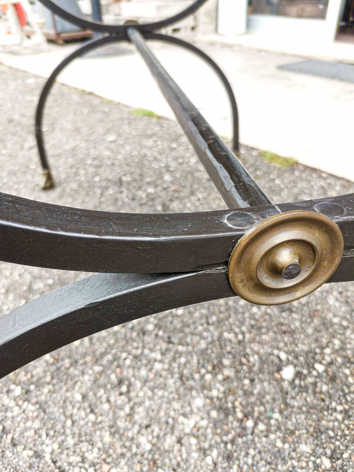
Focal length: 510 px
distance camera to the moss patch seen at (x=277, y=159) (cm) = 159.0
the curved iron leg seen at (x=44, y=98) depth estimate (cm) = 138.9
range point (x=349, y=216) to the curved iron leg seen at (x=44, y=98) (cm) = 97.9
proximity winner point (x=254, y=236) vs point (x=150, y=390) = point (x=254, y=236)
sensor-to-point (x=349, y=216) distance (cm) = 69.9
